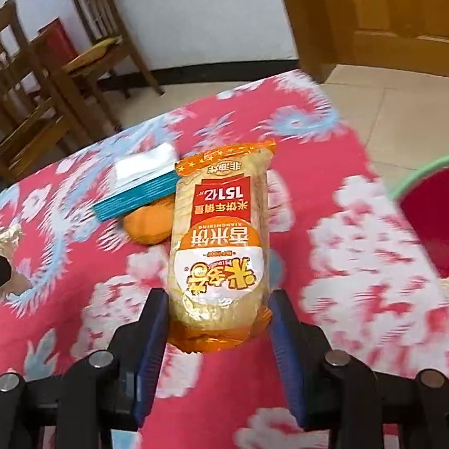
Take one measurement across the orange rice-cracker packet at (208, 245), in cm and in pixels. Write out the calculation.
Physical size ≈ 4.0 cm
Opposite edges: (171, 245), (269, 247)
Size in pixels = √((269 - 171)² + (247 - 245)²) = 98 px
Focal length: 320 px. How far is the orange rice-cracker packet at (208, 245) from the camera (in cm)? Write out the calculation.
Depth = focal length · physical size / size in pixels = 320 · 4.0 / 98 = 13.1 cm
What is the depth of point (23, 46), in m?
0.91
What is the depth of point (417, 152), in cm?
94.5
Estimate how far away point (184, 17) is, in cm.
149.4
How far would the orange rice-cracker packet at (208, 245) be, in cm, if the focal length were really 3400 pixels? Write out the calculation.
Depth = focal length · physical size / size in pixels = 3400 · 4.0 / 98 = 138.8 cm
